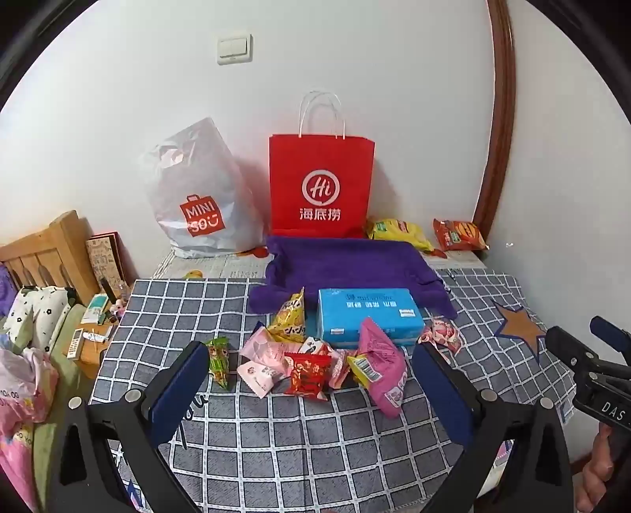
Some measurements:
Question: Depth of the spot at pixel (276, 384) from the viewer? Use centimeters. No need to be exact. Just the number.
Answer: 31

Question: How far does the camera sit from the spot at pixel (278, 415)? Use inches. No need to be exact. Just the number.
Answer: 10

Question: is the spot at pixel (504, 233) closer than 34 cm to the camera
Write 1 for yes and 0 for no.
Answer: 0

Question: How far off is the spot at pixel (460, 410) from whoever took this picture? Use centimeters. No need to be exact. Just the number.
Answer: 6

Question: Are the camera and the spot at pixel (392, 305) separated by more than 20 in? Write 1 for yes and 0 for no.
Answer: 0

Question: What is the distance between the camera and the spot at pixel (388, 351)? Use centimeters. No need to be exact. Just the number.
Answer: 28

